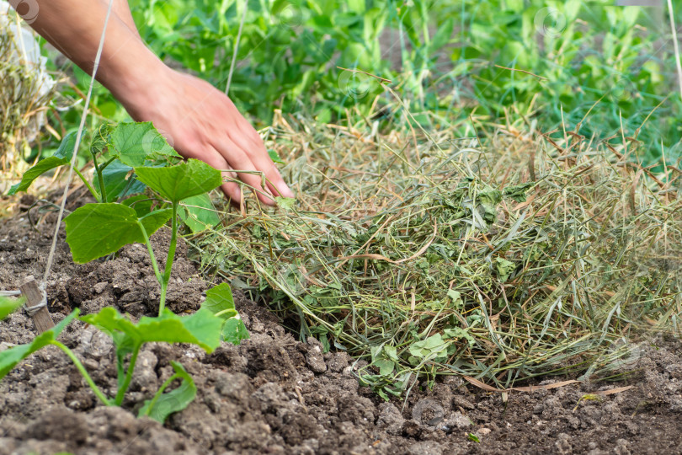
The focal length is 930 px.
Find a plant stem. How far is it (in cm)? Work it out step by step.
Position in the image: (169, 257)
Edge pixels: (160, 315), (177, 202)
Size in the image = √((177 - 160)² + (315 - 202)²) = 114 px
Real size ≈ 9.9 cm
Distance from the camera = focal length · real size / size in the image = 930 · 9.9 / 114 = 80.8 cm
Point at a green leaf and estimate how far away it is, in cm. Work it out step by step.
Position in the image: (161, 329)
Edge pixels: (82, 320), (220, 332)
Size in the image = √((220 - 82)² + (332 - 320)²) = 139 px
Real size ≈ 10.2 cm
Distance from the camera = focal length · real size / size in the image = 930 · 10.2 / 139 = 68.2 cm
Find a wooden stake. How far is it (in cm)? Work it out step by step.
Position in the image: (34, 301)
Edge pixels: (26, 277), (45, 329)
Size in the image = √((45 - 26)² + (329 - 277)²) = 55 px
Real size ≈ 5.0 cm
Distance from the camera = focal length · real size / size in the image = 930 · 5.0 / 55 = 84.5 cm
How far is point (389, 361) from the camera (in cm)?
88.0
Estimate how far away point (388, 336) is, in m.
0.908
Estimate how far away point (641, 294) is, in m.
0.927
